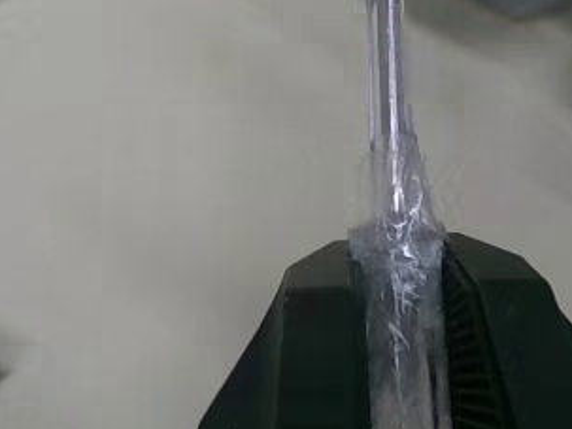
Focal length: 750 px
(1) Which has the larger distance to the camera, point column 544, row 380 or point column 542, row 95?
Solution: Point column 542, row 95.
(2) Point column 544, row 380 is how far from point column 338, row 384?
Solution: Approx. 18 millimeters.
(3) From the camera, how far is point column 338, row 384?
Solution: Approx. 66 millimeters.
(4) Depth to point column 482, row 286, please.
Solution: Approx. 77 millimeters.
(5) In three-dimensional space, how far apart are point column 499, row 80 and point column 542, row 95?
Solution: Approx. 10 millimeters.
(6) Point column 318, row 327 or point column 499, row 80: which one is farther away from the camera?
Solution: Point column 499, row 80.
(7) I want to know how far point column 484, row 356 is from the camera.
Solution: Approx. 68 millimeters.
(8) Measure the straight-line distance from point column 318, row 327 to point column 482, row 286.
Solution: Approx. 18 millimeters.
